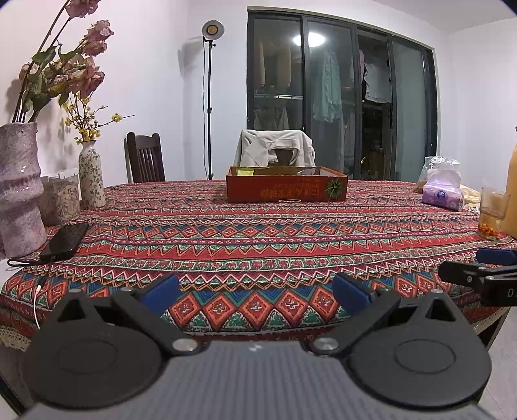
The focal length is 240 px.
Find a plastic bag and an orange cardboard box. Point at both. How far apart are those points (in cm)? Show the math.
Plastic bag: at (433, 162), depth ≈ 75.2 cm
Orange cardboard box: at (271, 183), depth ≈ 60.3 cm
Gap across the image ≈ 67.3 cm
Depth gap = 75.2 − 60.3 = 14.9 cm
Distance = √(gap across the image² + depth gap²) = √(67.3² + 14.9²) = 68.9 cm
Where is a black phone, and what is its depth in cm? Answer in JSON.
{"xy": [65, 242], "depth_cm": 32.6}
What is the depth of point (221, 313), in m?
0.221
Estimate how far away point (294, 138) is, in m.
1.538
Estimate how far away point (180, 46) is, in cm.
166.7
